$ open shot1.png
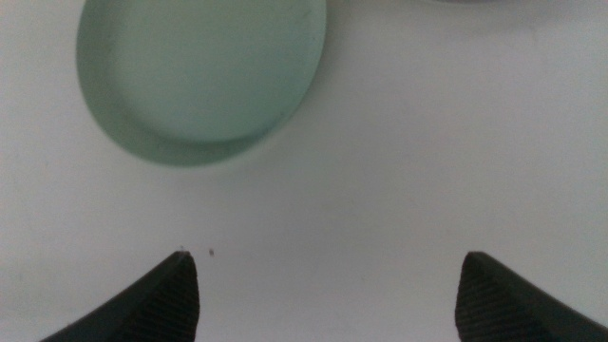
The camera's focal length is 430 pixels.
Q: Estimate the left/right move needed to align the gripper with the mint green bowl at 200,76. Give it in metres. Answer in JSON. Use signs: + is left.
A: {"left_m": 0.083}
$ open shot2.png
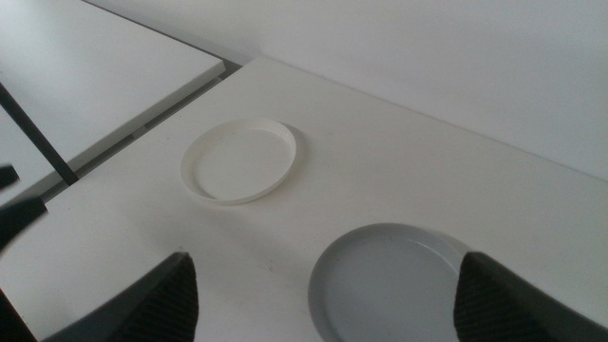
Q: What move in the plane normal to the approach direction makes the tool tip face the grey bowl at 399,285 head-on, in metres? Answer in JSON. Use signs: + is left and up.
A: {"left_m": -0.103, "up_m": -0.229}
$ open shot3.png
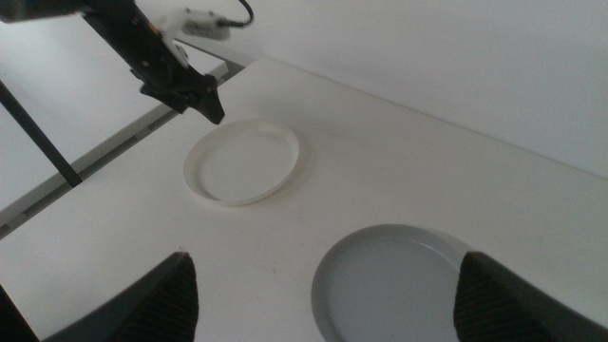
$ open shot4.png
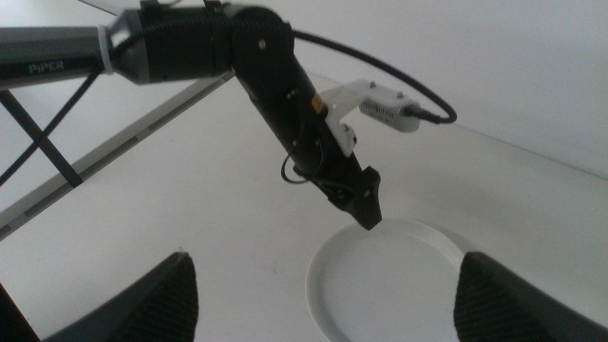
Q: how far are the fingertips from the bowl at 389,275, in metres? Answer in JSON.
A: {"result_m": 0.415}
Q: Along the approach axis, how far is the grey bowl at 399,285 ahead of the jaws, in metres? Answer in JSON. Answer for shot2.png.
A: {"result_m": 0.325}
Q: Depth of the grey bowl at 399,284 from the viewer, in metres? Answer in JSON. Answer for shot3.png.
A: {"result_m": 0.504}
